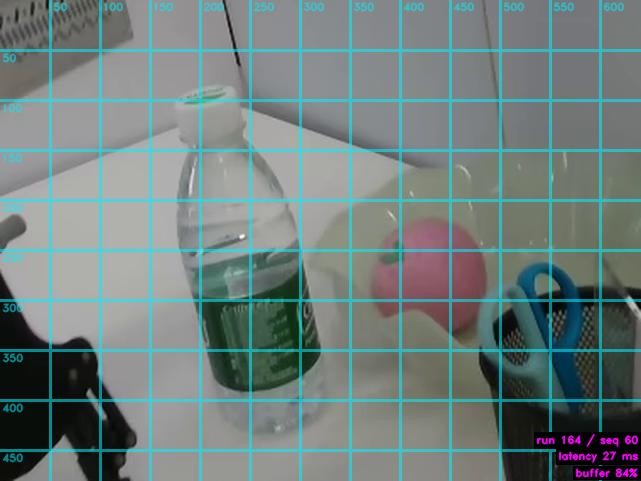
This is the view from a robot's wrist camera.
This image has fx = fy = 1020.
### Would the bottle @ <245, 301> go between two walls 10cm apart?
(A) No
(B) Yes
(B)

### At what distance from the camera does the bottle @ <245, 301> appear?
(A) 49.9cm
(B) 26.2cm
(A)

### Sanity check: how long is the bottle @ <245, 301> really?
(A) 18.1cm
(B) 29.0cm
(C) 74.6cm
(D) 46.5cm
(A)

